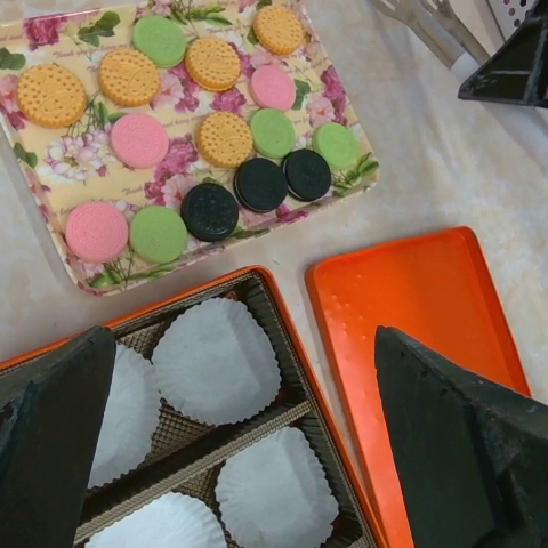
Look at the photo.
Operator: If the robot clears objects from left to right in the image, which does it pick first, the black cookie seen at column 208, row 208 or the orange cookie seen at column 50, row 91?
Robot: the orange cookie
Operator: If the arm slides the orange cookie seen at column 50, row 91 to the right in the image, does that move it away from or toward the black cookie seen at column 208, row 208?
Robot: toward
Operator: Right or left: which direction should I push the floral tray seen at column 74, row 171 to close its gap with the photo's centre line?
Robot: right
